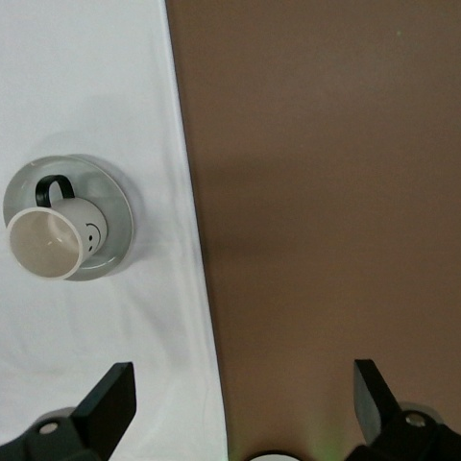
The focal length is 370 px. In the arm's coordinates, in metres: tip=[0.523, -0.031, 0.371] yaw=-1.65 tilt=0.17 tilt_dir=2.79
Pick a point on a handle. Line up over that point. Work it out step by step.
Handle: at (41, 194)
Going straight down, the gripper lands at: (270, 202)
Gap right in the picture: about -0.273 m
Gap up in the picture: about 0.027 m
Picture right, in the arm's axes = (cos(yaw), sin(yaw)) = (cos(-1.65), sin(-1.65)) = (-0.079, -0.997)
Picture up, in the arm's axes = (-sin(yaw), cos(yaw)) = (0.997, -0.079)
Move = gap right * picture right + gap up * picture up = -0.273 * (-0.079, -0.997) + 0.027 * (0.997, -0.079) = (0.048, 0.270) m
Target = tip + move = (0.523, -0.031) + (0.048, 0.270) = (0.571, 0.239) m
Length of the move = sqrt(0.048^2 + 0.270^2) = 0.274 m
Lined up before moving (within 0.02 m)? 0.274 >= 0.02, so no
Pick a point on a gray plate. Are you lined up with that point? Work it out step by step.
Gray plate: at (95, 186)
Going straight down, the gripper lands at: (270, 202)
Gap right in the picture: about -0.243 m
Gap up in the picture: about 0.025 m
Picture right, in the arm's axes = (cos(yaw), sin(yaw)) = (cos(-1.65), sin(-1.65)) = (-0.079, -0.997)
Picture up, in the arm's axes = (-sin(yaw), cos(yaw)) = (0.997, -0.079)
Move = gap right * picture right + gap up * picture up = -0.243 * (-0.079, -0.997) + 0.025 * (0.997, -0.079) = (0.044, 0.240) m
Target = tip + move = (0.523, -0.031) + (0.044, 0.240) = (0.567, 0.209) m
Length of the move = sqrt(0.044^2 + 0.240^2) = 0.244 m
Lined up (within 0.02 m)? 0.244 >= 0.02, so no
